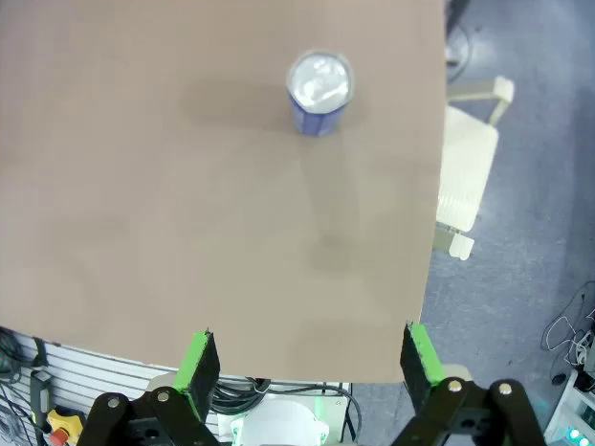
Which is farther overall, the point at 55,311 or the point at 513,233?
the point at 513,233

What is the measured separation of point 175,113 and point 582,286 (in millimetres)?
1778

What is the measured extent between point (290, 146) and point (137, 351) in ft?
0.922

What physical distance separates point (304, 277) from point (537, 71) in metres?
1.587

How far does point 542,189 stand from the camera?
1.229 meters

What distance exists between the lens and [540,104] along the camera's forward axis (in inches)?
47.99

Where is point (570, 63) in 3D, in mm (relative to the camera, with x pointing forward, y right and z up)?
(1228, 1374, 817)

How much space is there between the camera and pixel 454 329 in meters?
1.225

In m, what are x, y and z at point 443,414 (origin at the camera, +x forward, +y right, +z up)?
(0.079, 0.040, -0.052)

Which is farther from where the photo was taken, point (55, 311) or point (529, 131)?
point (529, 131)

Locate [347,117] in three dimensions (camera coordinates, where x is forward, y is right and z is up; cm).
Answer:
(35.5, 5.3, 11.2)

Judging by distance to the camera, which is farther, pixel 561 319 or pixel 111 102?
pixel 561 319

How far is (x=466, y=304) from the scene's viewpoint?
122.7 centimetres

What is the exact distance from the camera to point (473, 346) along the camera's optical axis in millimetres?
1225

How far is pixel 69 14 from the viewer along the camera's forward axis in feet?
1.156

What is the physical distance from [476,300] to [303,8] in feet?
4.105

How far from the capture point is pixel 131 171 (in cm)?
35.0

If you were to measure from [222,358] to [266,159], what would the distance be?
21.5cm

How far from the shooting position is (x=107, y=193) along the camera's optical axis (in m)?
0.348

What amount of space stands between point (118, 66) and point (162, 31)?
0.224ft

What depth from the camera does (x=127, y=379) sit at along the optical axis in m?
0.383
